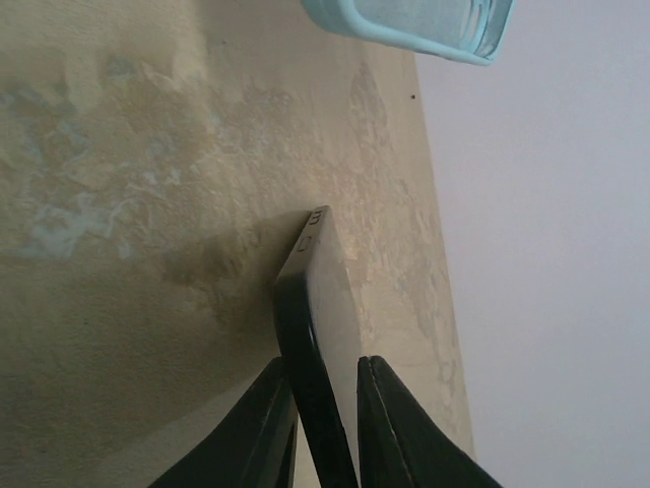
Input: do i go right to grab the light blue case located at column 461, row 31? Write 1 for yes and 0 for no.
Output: 1
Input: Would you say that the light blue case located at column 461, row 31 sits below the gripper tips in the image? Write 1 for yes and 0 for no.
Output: 0
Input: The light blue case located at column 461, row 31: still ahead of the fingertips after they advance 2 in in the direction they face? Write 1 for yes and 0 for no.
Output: 1
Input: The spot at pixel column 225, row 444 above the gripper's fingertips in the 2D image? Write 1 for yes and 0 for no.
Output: 0
